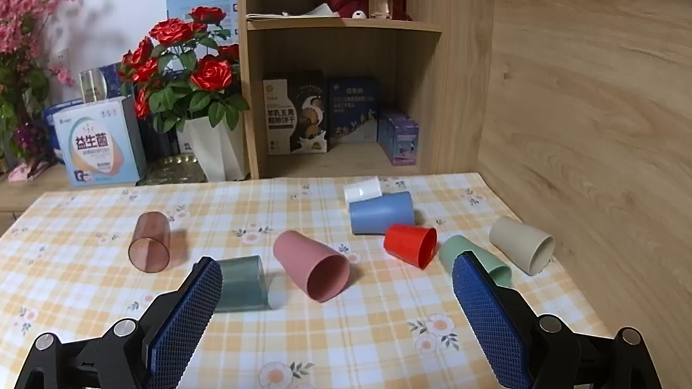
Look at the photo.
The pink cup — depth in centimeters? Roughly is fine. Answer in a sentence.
The pink cup appears at a camera distance of 38 cm.

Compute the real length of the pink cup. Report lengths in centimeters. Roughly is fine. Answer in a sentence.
At full length, the pink cup measures close to 12 cm.

